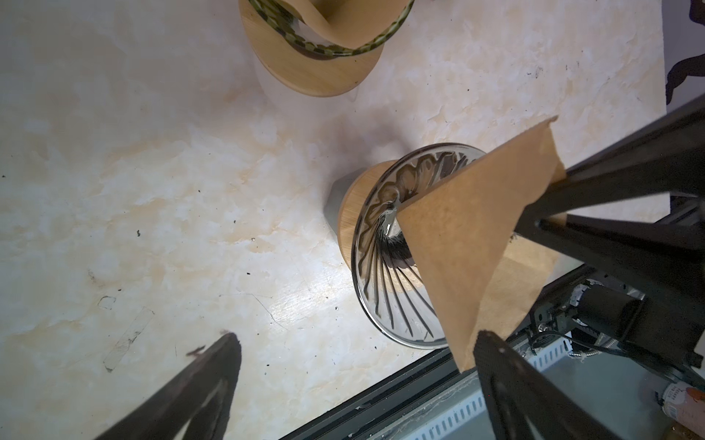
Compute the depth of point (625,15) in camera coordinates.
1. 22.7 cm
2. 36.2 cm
2. 36.2 cm
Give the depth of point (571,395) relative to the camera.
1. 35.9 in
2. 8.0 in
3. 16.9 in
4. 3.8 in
3. 16.9 in
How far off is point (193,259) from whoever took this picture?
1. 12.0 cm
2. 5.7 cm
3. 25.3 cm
3. 25.3 cm
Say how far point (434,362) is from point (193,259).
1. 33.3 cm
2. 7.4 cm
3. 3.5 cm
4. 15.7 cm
1. 33.3 cm
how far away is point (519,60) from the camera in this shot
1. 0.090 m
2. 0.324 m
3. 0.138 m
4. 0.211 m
2. 0.324 m
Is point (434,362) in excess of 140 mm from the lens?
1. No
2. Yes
2. Yes
